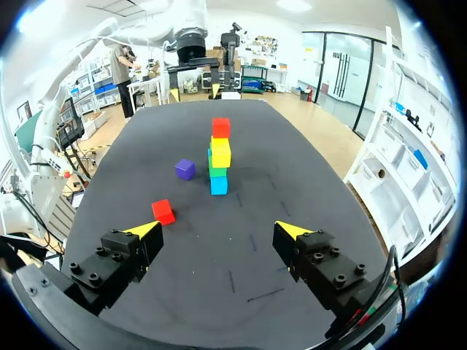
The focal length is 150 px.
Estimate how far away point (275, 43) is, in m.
3.225
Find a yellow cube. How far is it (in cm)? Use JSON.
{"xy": [220, 145], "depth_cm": 26.5}
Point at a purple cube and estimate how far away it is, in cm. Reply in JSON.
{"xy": [185, 167], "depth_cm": 31.2}
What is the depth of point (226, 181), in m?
0.285
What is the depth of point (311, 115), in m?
2.853
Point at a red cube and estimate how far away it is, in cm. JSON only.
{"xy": [161, 208], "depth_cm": 23.5}
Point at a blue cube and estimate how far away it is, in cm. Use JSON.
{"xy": [220, 184], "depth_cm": 28.7}
